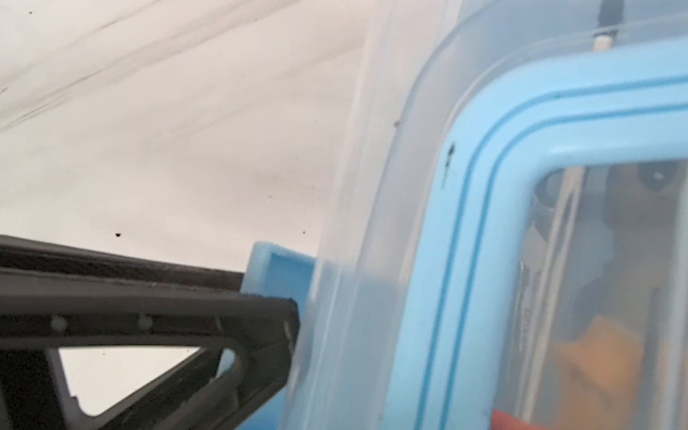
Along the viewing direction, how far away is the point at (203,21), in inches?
14 in
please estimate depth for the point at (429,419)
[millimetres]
97 mm
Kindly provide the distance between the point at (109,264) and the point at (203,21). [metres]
0.24 m
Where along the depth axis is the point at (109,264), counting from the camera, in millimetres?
148 mm
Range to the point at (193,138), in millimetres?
331 mm
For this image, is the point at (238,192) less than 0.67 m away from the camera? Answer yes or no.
Yes
